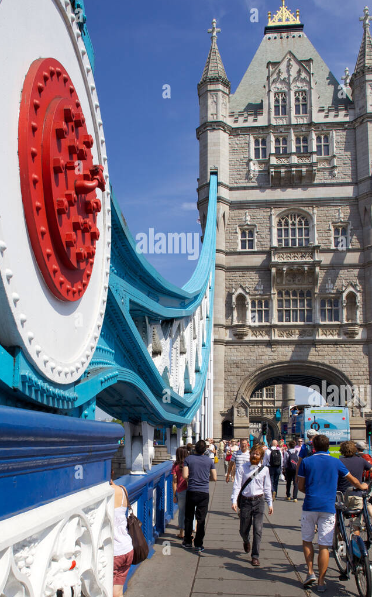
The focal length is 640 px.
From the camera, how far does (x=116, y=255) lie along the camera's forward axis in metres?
4.93

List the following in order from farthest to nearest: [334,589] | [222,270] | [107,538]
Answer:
[222,270] > [334,589] > [107,538]

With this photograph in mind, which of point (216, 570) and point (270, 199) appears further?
point (270, 199)

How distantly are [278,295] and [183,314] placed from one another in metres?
26.5

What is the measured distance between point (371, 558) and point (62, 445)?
6085 millimetres

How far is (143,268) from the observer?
5525 millimetres

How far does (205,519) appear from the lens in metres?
7.48

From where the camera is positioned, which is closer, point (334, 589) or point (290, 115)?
point (334, 589)

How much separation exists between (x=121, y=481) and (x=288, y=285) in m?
29.3

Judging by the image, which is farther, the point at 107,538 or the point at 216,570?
the point at 216,570

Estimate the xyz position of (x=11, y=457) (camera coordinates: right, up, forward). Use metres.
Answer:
(-0.42, -0.38, 1.56)

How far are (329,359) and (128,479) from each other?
28.1 meters

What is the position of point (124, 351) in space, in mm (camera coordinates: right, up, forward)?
(-457, -394, 4818)

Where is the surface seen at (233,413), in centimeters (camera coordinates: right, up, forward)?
(233, -569, 3229)

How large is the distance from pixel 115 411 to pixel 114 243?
2.46 meters

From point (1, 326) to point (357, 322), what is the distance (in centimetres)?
3252

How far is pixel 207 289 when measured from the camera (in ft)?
49.3

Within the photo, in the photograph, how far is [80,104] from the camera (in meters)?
2.62

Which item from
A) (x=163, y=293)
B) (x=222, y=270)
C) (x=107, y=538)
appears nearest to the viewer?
(x=107, y=538)

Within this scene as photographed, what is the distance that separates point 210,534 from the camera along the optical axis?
876 cm

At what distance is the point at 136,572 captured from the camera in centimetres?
601

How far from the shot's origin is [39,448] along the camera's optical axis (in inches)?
68.7

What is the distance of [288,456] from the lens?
14.3 m
